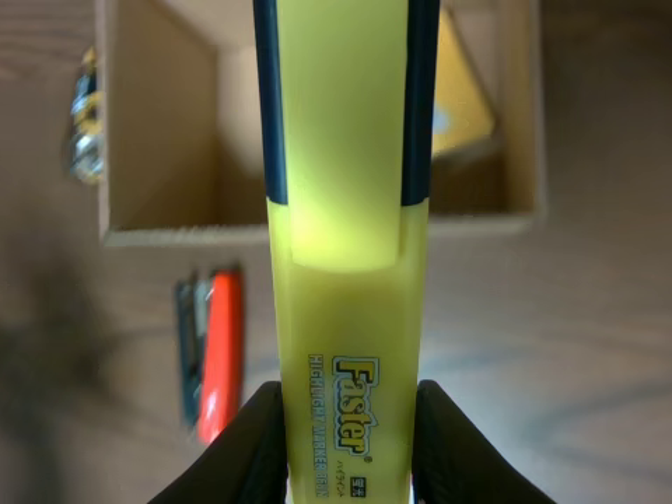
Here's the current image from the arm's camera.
Input: Checking: how far is the point at (601, 123) from my camera right now?
Output: 9.6 inches
Input: delta depth the point at (133, 107) vs the point at (429, 455)?
Output: 5.9 inches
Input: Roughly how much farther back than the point at (431, 25) is the point at (87, 216)?
Output: 10.7 inches
Input: Need depth of the point at (332, 94) from the camera.
Output: 2.4 inches
